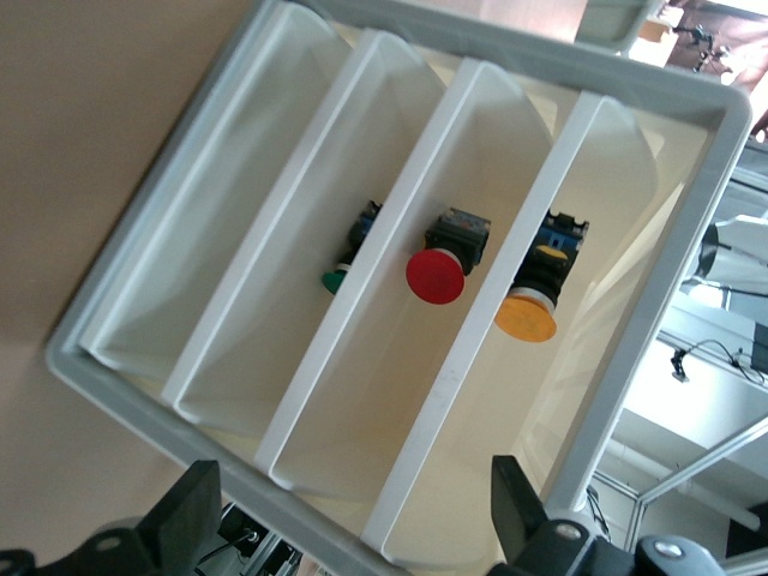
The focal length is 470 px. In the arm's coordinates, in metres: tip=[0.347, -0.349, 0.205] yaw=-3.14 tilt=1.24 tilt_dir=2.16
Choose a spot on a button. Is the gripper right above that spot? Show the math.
Button: pixel (527, 315)
Where the gripper would land: left of the image
Gap right in the image ≈ 0.126 m
Gap up in the image ≈ -0.052 m
Image right, in the arm's axes = (cos(yaw), sin(yaw)) = (cos(-3.14), sin(-3.14)) = (-1.000, -0.002)
Image up, in the arm's axes = (-sin(yaw), cos(yaw)) = (0.002, -1.000)
Move = gap right × image right + gap up × image up = 0.126 × (-1.000, -0.002) + (-0.052) × (0.002, -1.000) = (-0.126, 0.052) m
Target = tip + move = (0.347, -0.349) + (-0.126, 0.052) = (0.221, -0.297) m
Length of the move = √((-0.126)² + 0.052²) = 0.136 m
Lined up (within 0.02 m)? 0.136 ≥ 0.02, so no
